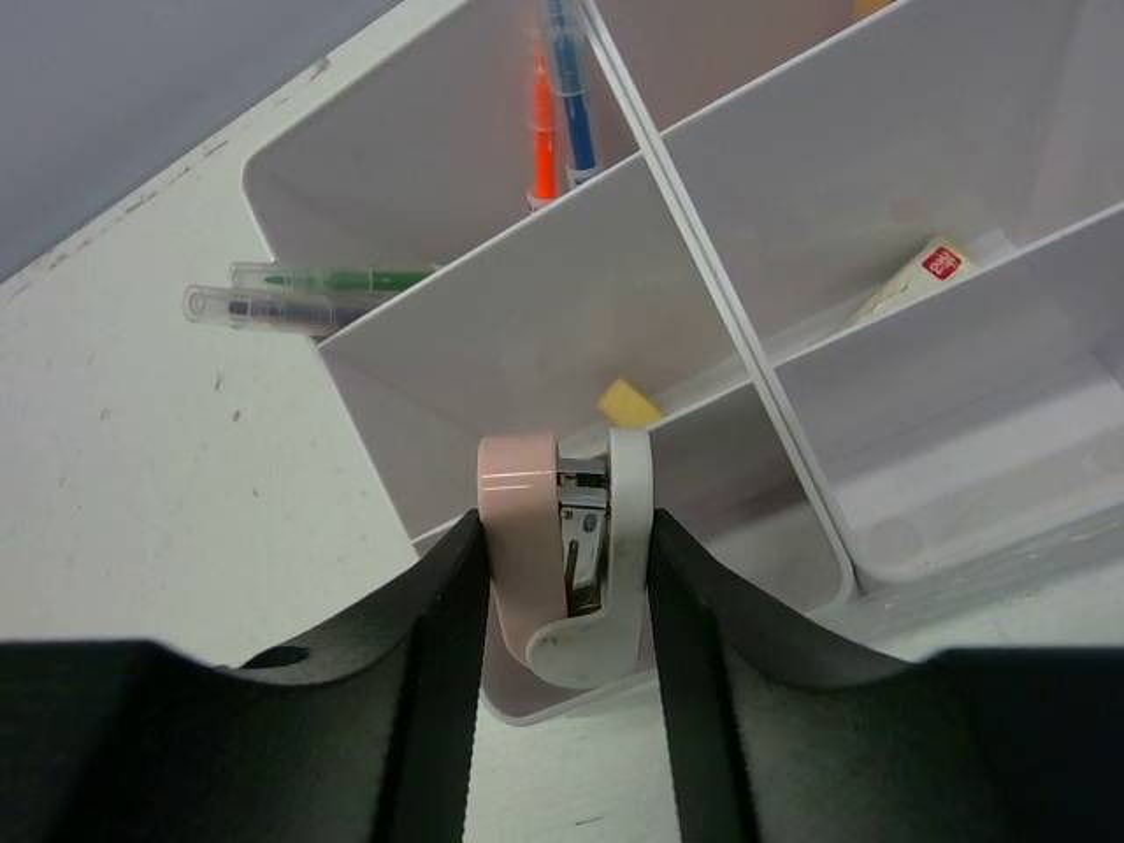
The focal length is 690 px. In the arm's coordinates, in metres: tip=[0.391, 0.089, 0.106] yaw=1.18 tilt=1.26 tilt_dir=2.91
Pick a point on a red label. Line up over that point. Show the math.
Red label: pixel (942, 262)
Spot straight below the gripper: (569, 515)
Offset right in the picture ≈ 0.088 m
Offset up in the picture ≈ 0.086 m
Picture right, in the arm's axes = (cos(yaw), sin(yaw)) = (cos(1.18), sin(1.18)) = (0.381, 0.925)
Picture up, in the arm's axes = (-sin(yaw), cos(yaw)) = (-0.925, 0.381)
Move = offset right · picture right + offset up · picture up = 0.088 · (0.381, 0.925) + 0.086 · (-0.925, 0.381) = (-0.046, 0.114) m
Goal = tip + move = (0.391, 0.089) + (-0.046, 0.114) = (0.345, 0.203) m
Distance to move = √((-0.046)² + 0.114²) = 0.123 m
Already lined up (within 0.02 m)? 0.123 ≥ 0.02, so no
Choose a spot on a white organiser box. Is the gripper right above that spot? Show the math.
White organiser box: pixel (961, 417)
Spot straight below the gripper: (569, 515)
Offset right in the picture ≈ 0.086 m
Offset up in the picture ≈ 0.042 m
Picture right, in the arm's axes = (cos(yaw), sin(yaw)) = (cos(1.18), sin(1.18)) = (0.381, 0.925)
Picture up, in the arm's axes = (-sin(yaw), cos(yaw)) = (-0.925, 0.381)
Move = offset right · picture right + offset up · picture up = 0.086 · (0.381, 0.925) + 0.042 · (-0.925, 0.381) = (-0.006, 0.096) m
Goal = tip + move = (0.391, 0.089) + (-0.006, 0.096) = (0.385, 0.185) m
Distance to move = √((-0.006)² + 0.096²) = 0.096 m
Lined up (within 0.02 m)? 0.096 ≥ 0.02, so no
